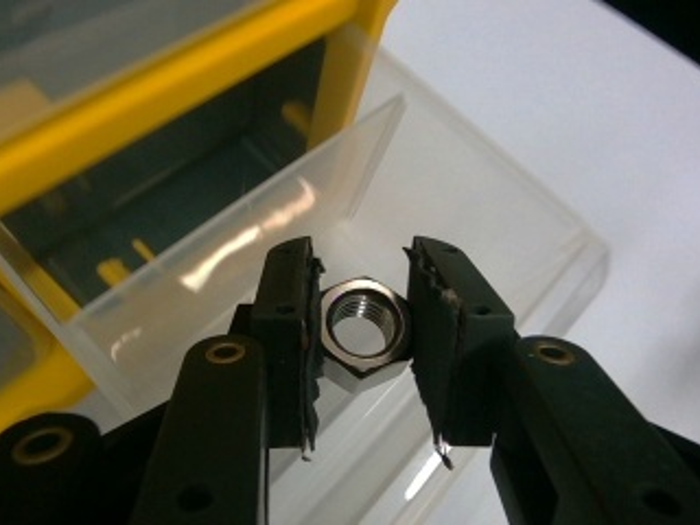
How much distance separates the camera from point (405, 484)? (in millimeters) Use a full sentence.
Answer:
Point (405, 484) has a depth from the camera of 190 mm.
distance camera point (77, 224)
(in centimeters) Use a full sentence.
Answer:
In this image, the depth of point (77, 224) is roughly 19.0 cm.
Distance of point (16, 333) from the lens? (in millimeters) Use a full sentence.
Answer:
Looking through the camera, point (16, 333) is about 143 mm away.
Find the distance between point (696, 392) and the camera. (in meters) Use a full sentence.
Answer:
The camera sees point (696, 392) at a depth of 0.239 m.
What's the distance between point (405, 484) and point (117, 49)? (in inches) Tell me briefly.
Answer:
Straight-line distance, point (405, 484) to point (117, 49): 7.0 in.
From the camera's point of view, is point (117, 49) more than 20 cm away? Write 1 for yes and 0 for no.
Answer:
0
